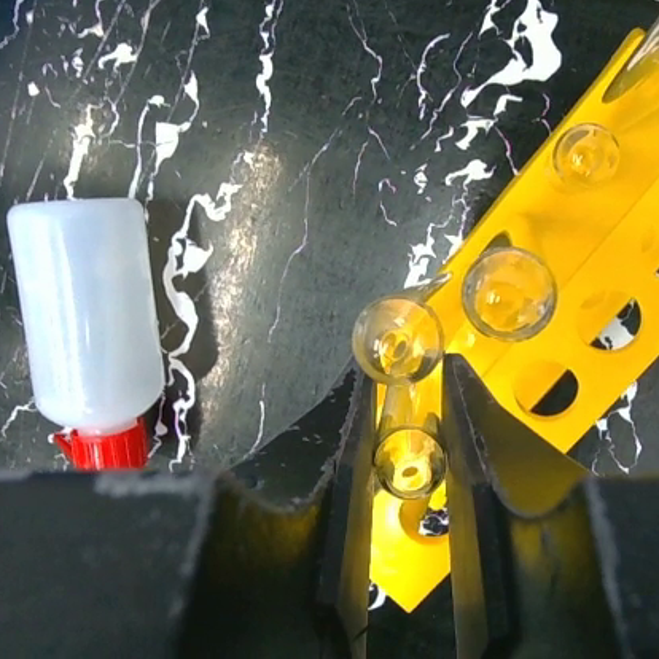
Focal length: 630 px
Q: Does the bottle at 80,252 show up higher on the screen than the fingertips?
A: yes
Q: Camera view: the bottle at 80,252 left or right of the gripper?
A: left
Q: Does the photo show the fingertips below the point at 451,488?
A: no
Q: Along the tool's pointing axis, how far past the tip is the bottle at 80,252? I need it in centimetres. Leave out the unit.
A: 10.9
